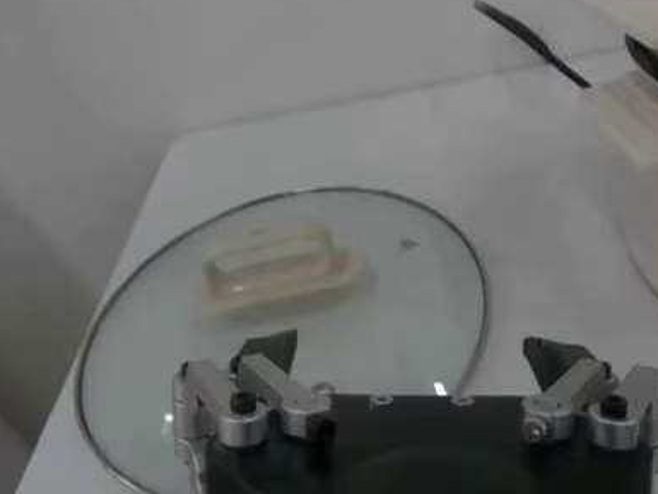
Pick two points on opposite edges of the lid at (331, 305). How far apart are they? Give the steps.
Physical size ≈ 28.2 cm
Opposite edges: (78, 412), (470, 248)
Apparent size = sqrt((470 - 78)^2 + (412 - 248)^2) = 425 px
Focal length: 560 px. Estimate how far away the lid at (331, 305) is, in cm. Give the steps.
Depth = focal length * physical size / apparent size = 560 * 28.2 / 425 = 37.2 cm
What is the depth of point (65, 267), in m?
0.733
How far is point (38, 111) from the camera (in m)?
0.616
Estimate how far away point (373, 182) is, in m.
0.514
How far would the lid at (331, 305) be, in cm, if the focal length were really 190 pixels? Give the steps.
Depth = focal length * physical size / apparent size = 190 * 28.2 / 425 = 12.6 cm
